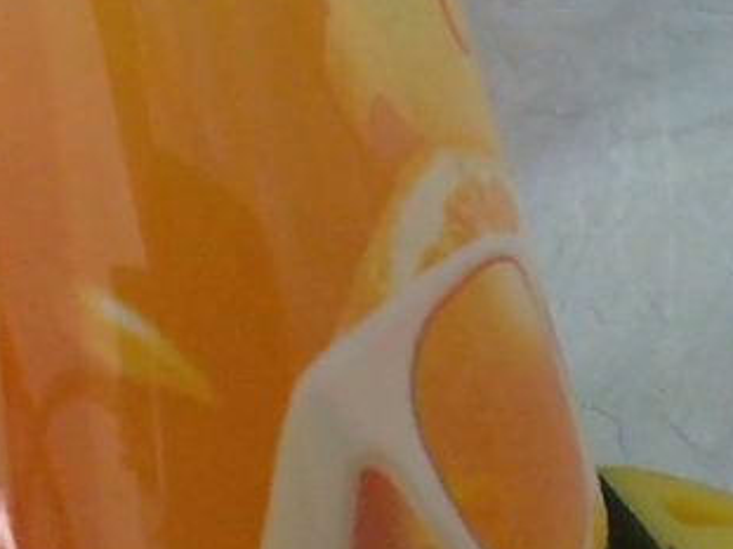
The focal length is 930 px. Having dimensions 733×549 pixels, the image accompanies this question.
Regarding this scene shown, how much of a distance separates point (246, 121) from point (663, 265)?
290 millimetres

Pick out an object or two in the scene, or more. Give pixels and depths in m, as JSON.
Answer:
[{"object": "bottle", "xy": [175, 184], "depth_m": 0.057}]

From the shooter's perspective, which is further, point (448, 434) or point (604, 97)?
point (604, 97)

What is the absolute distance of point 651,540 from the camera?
79 millimetres

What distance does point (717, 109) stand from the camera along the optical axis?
0.345m

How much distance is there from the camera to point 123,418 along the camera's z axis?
54mm

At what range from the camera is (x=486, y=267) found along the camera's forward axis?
6.8cm

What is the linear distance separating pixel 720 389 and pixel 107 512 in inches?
10.71

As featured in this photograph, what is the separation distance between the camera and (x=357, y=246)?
62mm

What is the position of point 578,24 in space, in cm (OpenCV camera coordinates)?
(9.4, -11.2, 41.3)

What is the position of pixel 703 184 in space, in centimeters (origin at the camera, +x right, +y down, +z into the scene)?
(11.8, -3.2, 33.5)

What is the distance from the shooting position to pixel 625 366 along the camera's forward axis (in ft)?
1.047

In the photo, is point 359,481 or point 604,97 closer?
point 359,481

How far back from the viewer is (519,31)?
435 mm

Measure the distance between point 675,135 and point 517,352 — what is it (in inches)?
12.09

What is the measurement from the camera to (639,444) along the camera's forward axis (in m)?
0.304
